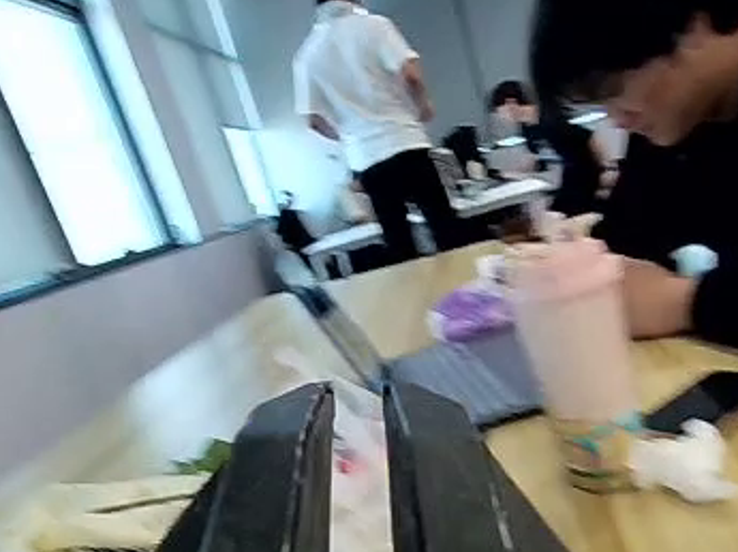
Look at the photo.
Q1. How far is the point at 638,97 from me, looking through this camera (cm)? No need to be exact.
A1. 77 cm

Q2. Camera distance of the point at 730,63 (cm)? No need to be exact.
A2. 76 cm

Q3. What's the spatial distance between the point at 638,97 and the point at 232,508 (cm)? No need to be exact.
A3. 80 cm

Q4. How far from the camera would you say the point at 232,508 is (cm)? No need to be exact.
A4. 7 cm

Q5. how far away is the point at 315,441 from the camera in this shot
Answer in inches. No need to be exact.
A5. 3 in

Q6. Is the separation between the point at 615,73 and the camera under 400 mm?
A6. nope

